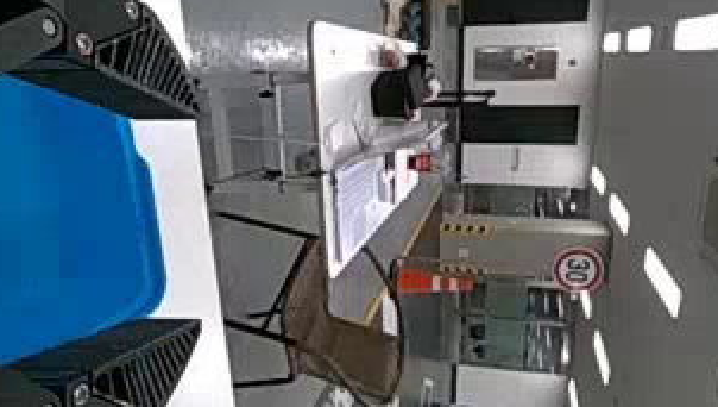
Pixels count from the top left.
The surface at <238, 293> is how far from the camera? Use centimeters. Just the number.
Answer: 223.9
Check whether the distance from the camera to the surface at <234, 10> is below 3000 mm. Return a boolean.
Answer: True
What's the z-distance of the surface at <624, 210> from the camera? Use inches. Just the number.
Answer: 279.1
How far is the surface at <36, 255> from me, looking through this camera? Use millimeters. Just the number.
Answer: 396
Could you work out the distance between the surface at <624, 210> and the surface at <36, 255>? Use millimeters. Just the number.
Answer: 7785
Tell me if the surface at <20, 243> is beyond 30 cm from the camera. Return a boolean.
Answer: True
